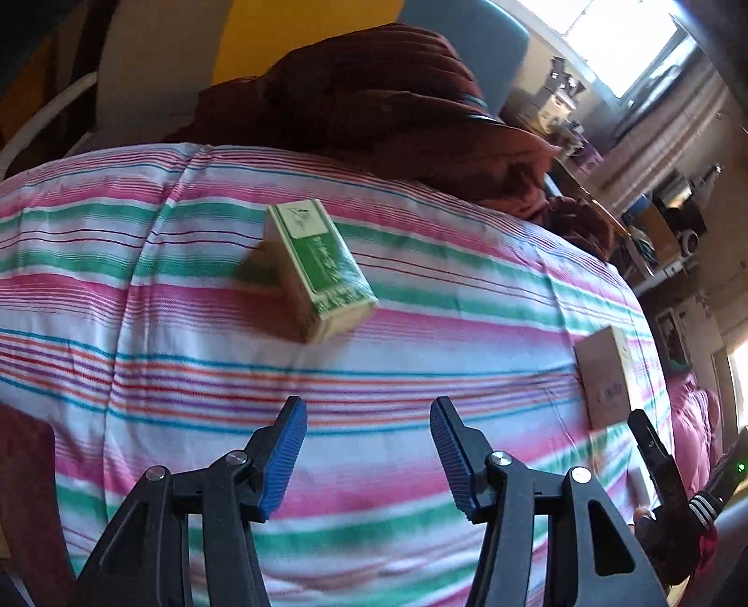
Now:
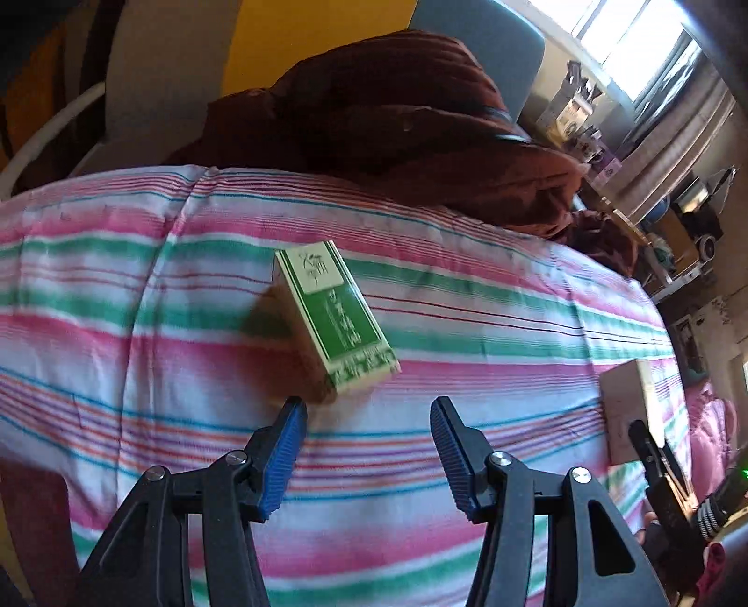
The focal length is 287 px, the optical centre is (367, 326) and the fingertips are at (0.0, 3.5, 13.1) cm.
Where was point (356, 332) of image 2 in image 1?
[338, 270]
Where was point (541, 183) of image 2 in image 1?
[511, 158]
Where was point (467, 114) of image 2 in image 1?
[444, 98]
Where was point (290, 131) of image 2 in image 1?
[278, 114]
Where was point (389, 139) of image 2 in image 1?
[371, 120]
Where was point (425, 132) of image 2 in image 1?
[404, 114]
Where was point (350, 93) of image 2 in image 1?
[335, 79]
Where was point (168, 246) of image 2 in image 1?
[166, 209]
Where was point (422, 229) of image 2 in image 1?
[400, 201]
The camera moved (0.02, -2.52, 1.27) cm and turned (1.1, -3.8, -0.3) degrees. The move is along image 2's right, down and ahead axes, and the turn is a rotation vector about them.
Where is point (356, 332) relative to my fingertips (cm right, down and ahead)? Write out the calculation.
In image 1: (338, 270)
Lens distortion: small
With the camera's turn undone = (338, 270) rotated by (-1.1, 3.8, 0.3) degrees = (357, 276)
Parallax in y = 276 - 332 = -56 px
Pixels from centre = 276 - 326 = -50 px
Depth = (focal length * move down - pixels from centre * move ahead) / parallax = (287 * (-2.52) - (-50) * 1.27) / (-56) = (-723.24 - (-63.5)) / (-56) = -659.74 / (-56) = 11.8 cm
Right of the camera = (x - centre x) * depth / focal length = (356 - 367) * 11.8 / 287 = -0.5 cm
Down from the camera = (y - centre y) * depth / focal length = (332 - 326) * 11.8 / 287 = 0.2 cm
From the fingertips = (right, down, depth) - fingertips = (-0.5, 0.2, 11.8) - (0.0, 3.5, 13.1) = (-0.5, -3.3, -1.3) cm
If I closed now, would that point be between the fingertips? no
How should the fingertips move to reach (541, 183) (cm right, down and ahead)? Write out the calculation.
In image 1: (511, 158)
Lens distortion: too large to triangulate
Depth by eye ≈ 16.1 cm
Right of the camera ≈ 12.6 cm
Down from the camera ≈ -10.4 cm
From the fingertips = (right, down, depth) - fingertips = (12.6, -10.4, 16.1) - (0.0, 3.5, 13.1) = (12.6, -13.9, 3.0) cm
If I closed now, would that point be between the fingertips? no
